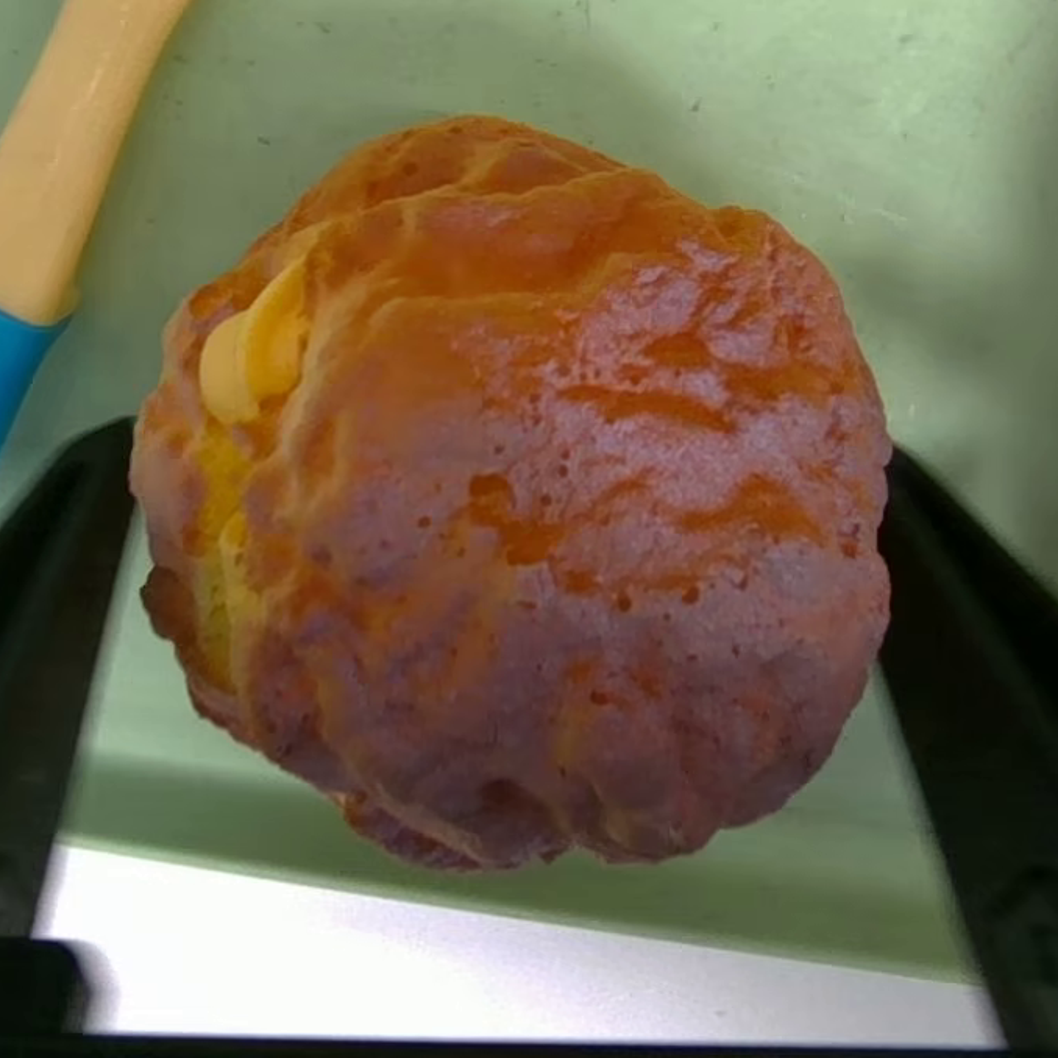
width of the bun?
2.4 in
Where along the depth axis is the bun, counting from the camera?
2.6 in
